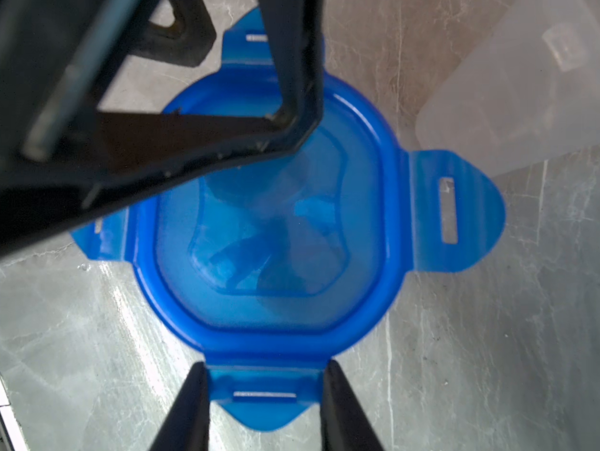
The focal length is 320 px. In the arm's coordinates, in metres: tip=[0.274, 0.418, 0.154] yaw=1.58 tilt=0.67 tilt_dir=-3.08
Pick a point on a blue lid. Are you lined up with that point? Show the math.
Blue lid: at (269, 223)
Going straight down, the gripper lands at: (267, 378)
Error right in the picture ≈ 0.000 m
Error up in the picture ≈ 0.042 m
Picture right, in the arm's axes = (cos(yaw), sin(yaw)) = (cos(1.58), sin(1.58)) = (-0.009, 1.000)
Picture up, in the arm's axes = (-sin(yaw), cos(yaw)) = (-1.000, -0.009)
Move = error right · picture right + error up · picture up = 0.000 · (-0.009, 1.000) + 0.042 · (-1.000, -0.009) = (-0.042, 0.000) m
New position = tip + move = (0.274, 0.418) + (-0.042, 0.000) = (0.232, 0.418) m
Length of the move = √((-0.042)² + 0.000²) = 0.042 m
Lined up (within 0.02 m)? 0.042 ≥ 0.02, so no
